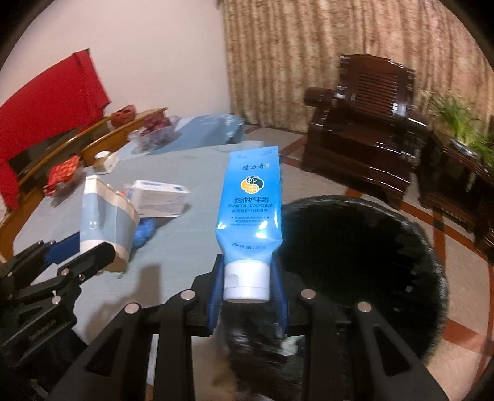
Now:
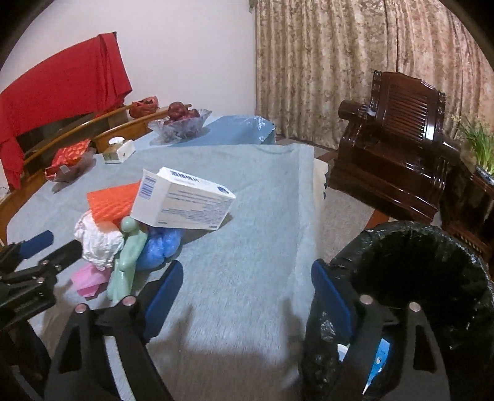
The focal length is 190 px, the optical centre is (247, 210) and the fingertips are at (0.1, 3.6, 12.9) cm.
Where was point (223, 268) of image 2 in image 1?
[181, 241]
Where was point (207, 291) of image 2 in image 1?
[170, 256]
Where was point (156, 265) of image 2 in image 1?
[140, 243]
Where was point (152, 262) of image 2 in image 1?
[137, 242]
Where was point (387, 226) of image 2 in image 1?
[310, 200]
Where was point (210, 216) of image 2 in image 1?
[171, 207]
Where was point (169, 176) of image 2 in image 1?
[141, 185]
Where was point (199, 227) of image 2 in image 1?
[165, 215]
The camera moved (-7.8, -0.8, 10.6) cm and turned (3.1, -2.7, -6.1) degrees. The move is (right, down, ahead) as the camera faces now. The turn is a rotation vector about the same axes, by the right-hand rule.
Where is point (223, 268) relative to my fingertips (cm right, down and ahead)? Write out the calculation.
Match in image 1: (181, 241)
Lens distortion: too large to triangulate
Estimated depth ~ 21.2 cm
Right of the camera ~ -2.7 cm
Down from the camera ~ 6.8 cm
From the fingertips = (right, down, depth) - fingertips = (-2.7, 6.8, 21.2) - (0.1, 3.6, 12.9) = (-2.8, 3.2, 8.3) cm
Between the fingers? no
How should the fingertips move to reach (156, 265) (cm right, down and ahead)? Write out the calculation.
Match in image 1: (140, 243)
Lens distortion: too large to triangulate
Estimated depth ~ 20.5 cm
Right of the camera ~ -11.0 cm
Down from the camera ~ 6.7 cm
From the fingertips = (right, down, depth) - fingertips = (-11.0, 6.7, 20.5) - (0.1, 3.6, 12.9) = (-11.1, 3.1, 7.6) cm
Between the fingers? no
